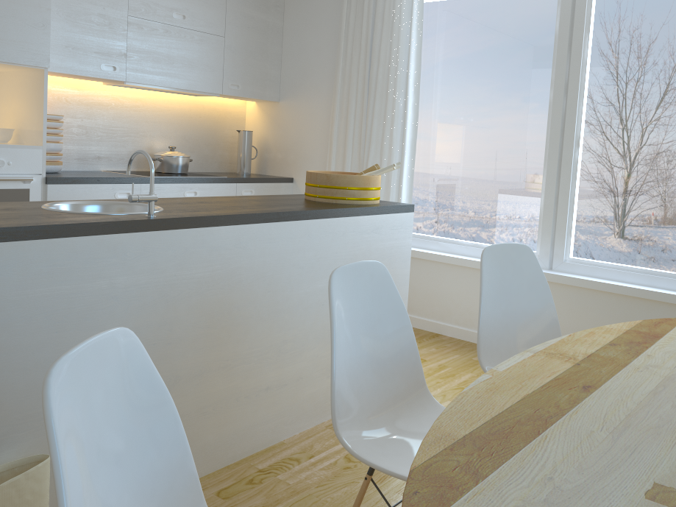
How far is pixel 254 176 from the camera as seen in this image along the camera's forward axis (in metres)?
4.95

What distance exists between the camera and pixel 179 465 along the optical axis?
1198 millimetres

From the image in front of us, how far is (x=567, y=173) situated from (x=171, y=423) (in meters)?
3.24

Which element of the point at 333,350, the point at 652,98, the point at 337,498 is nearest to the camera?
the point at 333,350

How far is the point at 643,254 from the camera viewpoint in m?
3.66

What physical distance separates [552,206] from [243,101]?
276cm

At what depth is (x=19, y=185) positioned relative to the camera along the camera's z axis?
3.55 m

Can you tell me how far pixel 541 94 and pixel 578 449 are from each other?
321cm

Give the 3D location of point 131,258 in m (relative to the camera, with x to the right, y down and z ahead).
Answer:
(-0.64, 0.01, 2.05)

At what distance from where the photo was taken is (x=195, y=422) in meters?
2.36

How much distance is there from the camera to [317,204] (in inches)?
115

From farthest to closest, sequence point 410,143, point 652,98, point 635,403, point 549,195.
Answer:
point 410,143 > point 549,195 > point 652,98 > point 635,403

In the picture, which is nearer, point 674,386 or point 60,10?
point 674,386

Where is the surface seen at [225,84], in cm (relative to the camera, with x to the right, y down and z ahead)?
(-83, -125, 475)

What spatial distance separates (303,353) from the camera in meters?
2.77

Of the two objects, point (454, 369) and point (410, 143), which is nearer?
point (454, 369)

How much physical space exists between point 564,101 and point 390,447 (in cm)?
284

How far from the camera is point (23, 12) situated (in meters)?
3.38

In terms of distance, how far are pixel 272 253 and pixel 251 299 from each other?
0.63ft

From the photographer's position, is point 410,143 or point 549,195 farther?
point 410,143

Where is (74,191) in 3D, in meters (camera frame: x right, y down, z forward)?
(-1.52, -0.36, 3.78)

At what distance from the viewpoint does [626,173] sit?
3671 mm

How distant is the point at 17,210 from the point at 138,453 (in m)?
1.31
